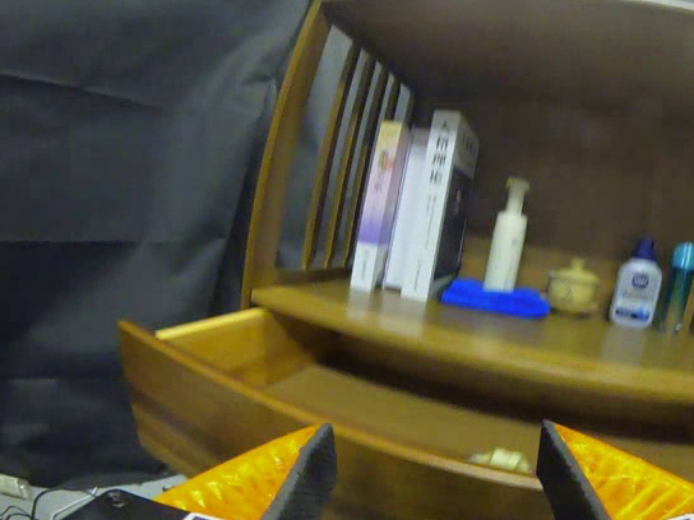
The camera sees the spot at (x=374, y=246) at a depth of 51.7 cm.
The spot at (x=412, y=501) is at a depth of 18.1 cm.
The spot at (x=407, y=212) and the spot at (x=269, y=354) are 26.1 cm apart.
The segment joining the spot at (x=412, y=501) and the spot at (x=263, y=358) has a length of 28.2 cm.
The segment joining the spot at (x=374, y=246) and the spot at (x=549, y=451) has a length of 41.4 cm.
